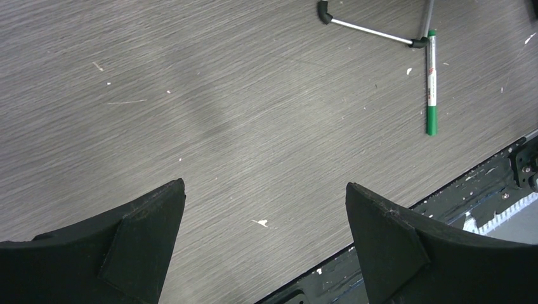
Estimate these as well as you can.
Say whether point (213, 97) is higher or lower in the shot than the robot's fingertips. Higher
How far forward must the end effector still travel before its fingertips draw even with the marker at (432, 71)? About 24.3 cm
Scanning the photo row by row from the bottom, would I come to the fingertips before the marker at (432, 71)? Yes
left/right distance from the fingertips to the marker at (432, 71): 22.6 cm right
